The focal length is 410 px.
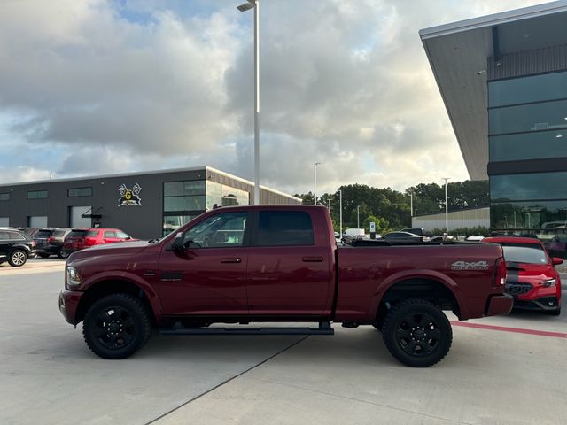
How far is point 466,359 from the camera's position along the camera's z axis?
5270mm

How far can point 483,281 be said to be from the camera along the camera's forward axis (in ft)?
16.0

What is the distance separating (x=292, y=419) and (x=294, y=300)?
163 centimetres

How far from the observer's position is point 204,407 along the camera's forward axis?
3.72 meters

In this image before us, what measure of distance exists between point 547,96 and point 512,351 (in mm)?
14728

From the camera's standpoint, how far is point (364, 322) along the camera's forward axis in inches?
201

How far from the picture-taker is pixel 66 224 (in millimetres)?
43750

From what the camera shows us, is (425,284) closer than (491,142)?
Yes

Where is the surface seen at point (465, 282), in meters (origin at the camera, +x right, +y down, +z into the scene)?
(2.16, 0.82, 4.89)

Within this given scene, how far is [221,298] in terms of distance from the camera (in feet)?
16.5

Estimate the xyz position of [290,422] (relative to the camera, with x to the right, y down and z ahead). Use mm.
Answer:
(55, 1754, 3443)

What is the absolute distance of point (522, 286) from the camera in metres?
7.62

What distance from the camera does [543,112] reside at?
651 inches

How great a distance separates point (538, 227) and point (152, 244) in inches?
625

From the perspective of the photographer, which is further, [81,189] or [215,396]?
[81,189]

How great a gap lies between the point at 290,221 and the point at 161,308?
6.29 ft

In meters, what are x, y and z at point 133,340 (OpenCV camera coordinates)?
(-1.83, 1.56, 5.04)

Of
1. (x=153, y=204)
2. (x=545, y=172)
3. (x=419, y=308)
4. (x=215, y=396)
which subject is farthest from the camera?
(x=153, y=204)

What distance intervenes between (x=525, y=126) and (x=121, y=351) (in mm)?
17377

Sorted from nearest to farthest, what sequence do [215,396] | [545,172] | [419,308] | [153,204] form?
1. [215,396]
2. [419,308]
3. [545,172]
4. [153,204]

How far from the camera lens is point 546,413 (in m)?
3.66

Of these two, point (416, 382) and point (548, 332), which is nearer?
point (416, 382)

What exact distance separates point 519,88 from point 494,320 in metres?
13.3
